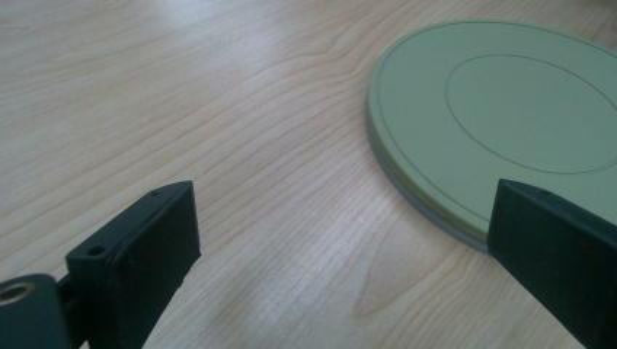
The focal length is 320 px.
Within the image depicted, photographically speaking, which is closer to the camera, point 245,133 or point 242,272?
point 242,272

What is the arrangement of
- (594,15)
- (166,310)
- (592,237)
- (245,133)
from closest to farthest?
(592,237)
(166,310)
(245,133)
(594,15)

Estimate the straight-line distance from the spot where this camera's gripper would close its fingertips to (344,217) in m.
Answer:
0.028

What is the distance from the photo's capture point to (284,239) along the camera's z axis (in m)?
0.133

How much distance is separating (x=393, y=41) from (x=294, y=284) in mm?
174

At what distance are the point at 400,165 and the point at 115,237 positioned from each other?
11.4 centimetres

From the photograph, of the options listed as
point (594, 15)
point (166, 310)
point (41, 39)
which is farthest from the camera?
point (594, 15)

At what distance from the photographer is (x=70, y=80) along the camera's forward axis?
0.188 meters

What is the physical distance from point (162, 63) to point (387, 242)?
0.172 meters

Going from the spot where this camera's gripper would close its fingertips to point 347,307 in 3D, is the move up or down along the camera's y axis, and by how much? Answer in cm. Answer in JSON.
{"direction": "down", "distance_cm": 4.2}

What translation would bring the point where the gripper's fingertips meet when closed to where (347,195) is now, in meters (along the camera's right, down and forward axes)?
(0.008, 0.002, 0.032)

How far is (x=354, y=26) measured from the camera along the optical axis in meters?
0.223

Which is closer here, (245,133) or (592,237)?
(592,237)

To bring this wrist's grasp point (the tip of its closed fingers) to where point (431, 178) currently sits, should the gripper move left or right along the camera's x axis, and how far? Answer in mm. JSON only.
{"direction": "right", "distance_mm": 44}

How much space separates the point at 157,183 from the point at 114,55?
0.368ft

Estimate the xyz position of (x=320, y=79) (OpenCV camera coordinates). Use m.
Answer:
(0.007, -0.058, 0.190)

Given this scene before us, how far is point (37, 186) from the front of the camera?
5.72 inches

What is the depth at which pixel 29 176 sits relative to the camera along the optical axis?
14.9 cm

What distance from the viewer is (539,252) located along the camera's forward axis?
0.246 feet

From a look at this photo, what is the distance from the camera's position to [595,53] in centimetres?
18.6

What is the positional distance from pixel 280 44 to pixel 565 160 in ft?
0.564

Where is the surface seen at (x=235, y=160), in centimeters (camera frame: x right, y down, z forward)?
(-3.6, -0.7, 15.5)

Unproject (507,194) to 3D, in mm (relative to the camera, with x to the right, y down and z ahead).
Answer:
(53, 5, 83)

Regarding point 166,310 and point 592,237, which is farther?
point 166,310

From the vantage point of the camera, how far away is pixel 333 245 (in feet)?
0.431

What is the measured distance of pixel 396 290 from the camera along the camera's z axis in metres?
0.121

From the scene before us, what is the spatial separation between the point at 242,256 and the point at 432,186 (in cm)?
8.6
